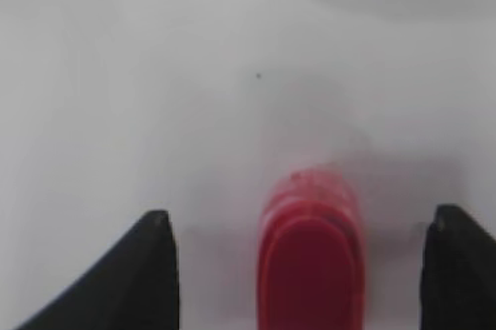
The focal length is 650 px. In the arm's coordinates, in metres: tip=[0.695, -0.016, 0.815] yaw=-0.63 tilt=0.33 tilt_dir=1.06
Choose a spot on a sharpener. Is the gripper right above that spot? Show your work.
Sharpener: pixel (312, 295)
Spot straight below the gripper: (295, 226)
Offset right in the picture ≈ 0.002 m
Offset up in the picture ≈ -0.010 m
Picture right, in the arm's axes = (cos(yaw), sin(yaw)) = (cos(-0.63), sin(-0.63)) = (0.808, -0.589)
Picture up, in the arm's axes = (-sin(yaw), cos(yaw)) = (0.589, 0.808)
Move = offset right × picture right + offset up × picture up = 0.002 × (0.808, -0.589) + (-0.010) × (0.589, 0.808) = (-0.004, -0.009) m
New position = tip + move = (0.695, -0.016) + (-0.004, -0.009) = (0.691, -0.025) m
Length of the move = √((-0.004)² + (-0.009)²) = 0.010 m
Lined up (within 0.02 m)? 0.010 < 0.02, so yes
